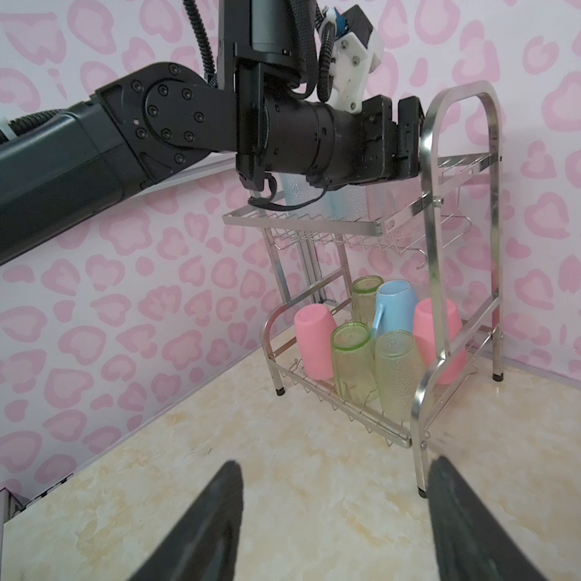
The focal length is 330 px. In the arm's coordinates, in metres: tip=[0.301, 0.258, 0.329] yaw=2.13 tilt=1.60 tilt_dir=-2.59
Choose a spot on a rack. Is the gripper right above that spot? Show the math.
Rack: pixel (371, 228)
Spot straight below the gripper: below the picture
Offset right in the picture ≈ 0.041 m
Offset up in the picture ≈ 0.212 m
Picture right, in the arm's axes = (cos(yaw), sin(yaw)) = (cos(2.13), sin(2.13)) = (-0.531, 0.848)
Picture up, in the arm's axes = (-sin(yaw), cos(yaw)) = (-0.848, -0.531)
Move = offset right × picture right + offset up × picture up = 0.041 × (-0.531, 0.848) + 0.212 × (-0.848, -0.531) = (-0.202, -0.078) m
Goal = tip + move = (0.301, 0.258) + (-0.202, -0.078) = (0.099, 0.180) m
Length of the move = √((-0.202)² + (-0.078)²) = 0.217 m
Lined up (within 0.02 m)? 0.217 ≥ 0.02, so no
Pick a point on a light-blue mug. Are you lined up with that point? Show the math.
Light-blue mug: pixel (397, 299)
Spot straight below the gripper: below the picture
Offset right in the picture ≈ 0.079 m
Offset up in the picture ≈ 0.403 m
Picture right, in the arm's axes = (cos(yaw), sin(yaw)) = (cos(2.13), sin(2.13)) = (-0.531, 0.848)
Picture up, in the arm's axes = (-sin(yaw), cos(yaw)) = (-0.848, -0.531)
Move = offset right × picture right + offset up × picture up = 0.079 × (-0.531, 0.848) + 0.403 × (-0.848, -0.531) = (-0.384, -0.147) m
Goal = tip + move = (0.301, 0.258) + (-0.384, -0.147) = (-0.083, 0.111) m
Length of the move = √((-0.384)² + (-0.147)²) = 0.411 m
Lined up (within 0.02 m)? 0.411 ≥ 0.02, so no
